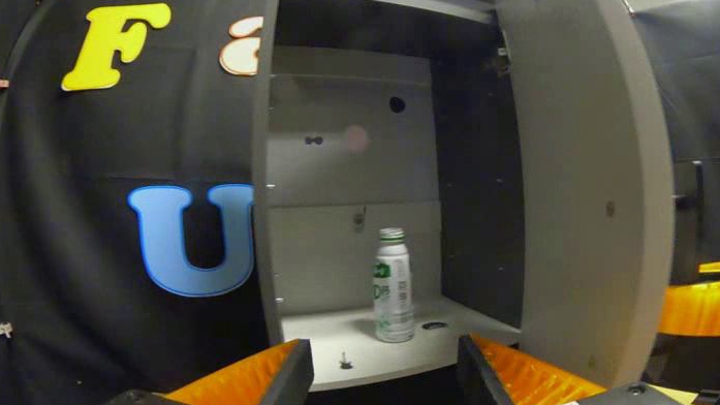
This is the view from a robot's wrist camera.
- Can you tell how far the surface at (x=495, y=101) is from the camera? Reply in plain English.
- Roughly 49.5 centimeters from the viewpoint.
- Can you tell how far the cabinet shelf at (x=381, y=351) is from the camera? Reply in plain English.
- Roughly 45.3 centimeters from the viewpoint.
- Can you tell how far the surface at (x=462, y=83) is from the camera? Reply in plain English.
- Roughly 58.4 centimeters from the viewpoint.
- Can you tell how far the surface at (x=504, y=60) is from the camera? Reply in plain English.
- Roughly 44.7 centimeters from the viewpoint.
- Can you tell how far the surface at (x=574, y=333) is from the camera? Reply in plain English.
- Roughly 34.2 centimeters from the viewpoint.
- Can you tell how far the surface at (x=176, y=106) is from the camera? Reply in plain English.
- Roughly 69.6 centimeters from the viewpoint.
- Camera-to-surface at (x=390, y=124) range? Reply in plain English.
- Roughly 67.9 centimeters from the viewpoint.
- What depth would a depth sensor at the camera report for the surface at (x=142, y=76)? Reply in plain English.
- Maybe 65.4 centimeters.
